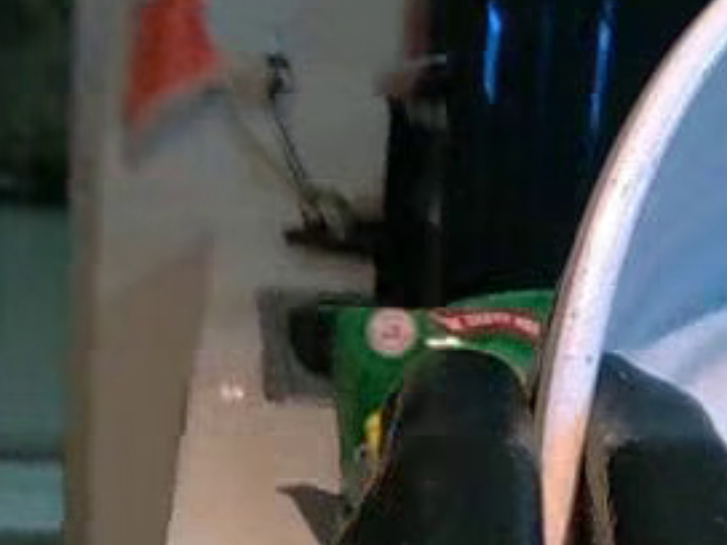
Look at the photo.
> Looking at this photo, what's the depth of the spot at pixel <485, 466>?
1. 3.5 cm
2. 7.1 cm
2.
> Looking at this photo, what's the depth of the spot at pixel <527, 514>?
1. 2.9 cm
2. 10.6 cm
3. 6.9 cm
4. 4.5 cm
3.
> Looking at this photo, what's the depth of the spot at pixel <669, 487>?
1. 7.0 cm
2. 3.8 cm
1.
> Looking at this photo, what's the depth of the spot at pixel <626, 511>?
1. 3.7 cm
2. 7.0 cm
2.
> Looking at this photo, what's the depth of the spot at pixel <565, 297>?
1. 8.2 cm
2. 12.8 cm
1.
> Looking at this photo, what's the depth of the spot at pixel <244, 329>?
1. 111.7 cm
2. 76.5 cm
1.
